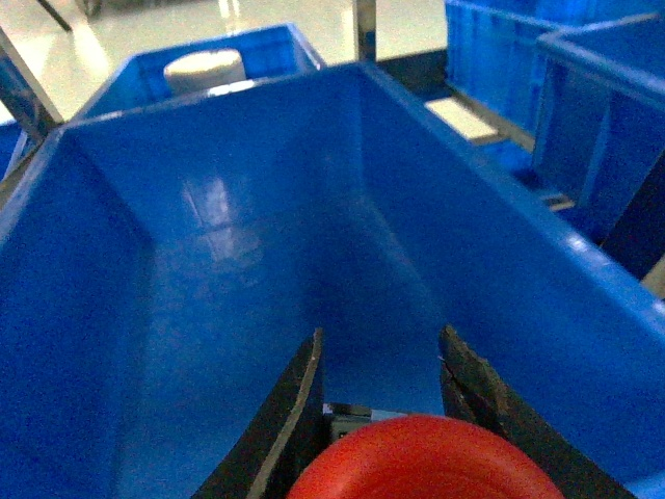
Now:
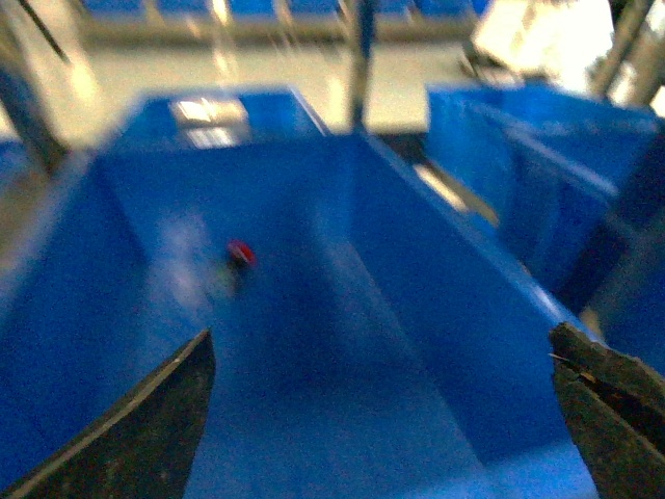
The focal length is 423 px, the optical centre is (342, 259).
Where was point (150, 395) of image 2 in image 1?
on the gripper
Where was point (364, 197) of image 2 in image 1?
[374, 140]
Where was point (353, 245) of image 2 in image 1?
[370, 196]
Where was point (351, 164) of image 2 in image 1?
[356, 103]
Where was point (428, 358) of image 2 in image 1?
[459, 320]
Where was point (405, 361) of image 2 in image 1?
[434, 324]
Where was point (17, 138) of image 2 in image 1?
[15, 121]
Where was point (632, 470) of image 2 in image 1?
on the gripper
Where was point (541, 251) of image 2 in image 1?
[590, 179]
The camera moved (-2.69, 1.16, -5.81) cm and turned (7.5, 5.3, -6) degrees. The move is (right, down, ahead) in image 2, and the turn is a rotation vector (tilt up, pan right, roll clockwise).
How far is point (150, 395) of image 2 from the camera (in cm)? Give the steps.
Same point in image 1: it moves with the camera, so can't triangulate
Depth by eye ≈ 7.7 cm
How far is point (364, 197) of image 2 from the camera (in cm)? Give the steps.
Same point in image 1: (374, 140)
Lens distortion: small
With the camera's turn undone = (374, 140) rotated by (-7.5, -5.3, 6) degrees = (344, 200)
Parallax in x = 344 - 364 = -20 px
Pixels from centre = 344 - 342 = 2 px
Depth = (focal length × move right - pixels from centre × move ahead) / parallax = (423 × (-2.69) - 2 × (-5.81)) / (-20) = (-1137.87 - (-11.62)) / (-20) = -1126.25 / (-20) = 56.3 cm
